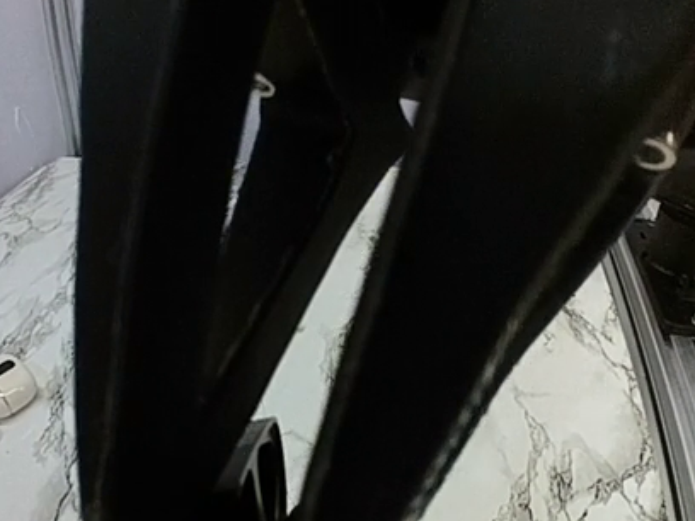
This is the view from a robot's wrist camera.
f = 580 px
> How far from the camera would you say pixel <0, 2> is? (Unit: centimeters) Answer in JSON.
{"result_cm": 59.7}
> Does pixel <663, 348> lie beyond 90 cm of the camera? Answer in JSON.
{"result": false}
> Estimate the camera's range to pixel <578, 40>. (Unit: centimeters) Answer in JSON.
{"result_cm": 3.1}
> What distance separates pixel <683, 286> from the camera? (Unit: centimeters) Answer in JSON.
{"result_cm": 45.9}
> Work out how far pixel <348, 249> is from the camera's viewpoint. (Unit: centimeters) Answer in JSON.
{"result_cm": 52.1}
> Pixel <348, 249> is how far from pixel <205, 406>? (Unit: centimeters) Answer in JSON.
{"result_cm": 46.3}
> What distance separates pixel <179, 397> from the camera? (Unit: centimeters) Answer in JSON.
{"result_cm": 5.3}
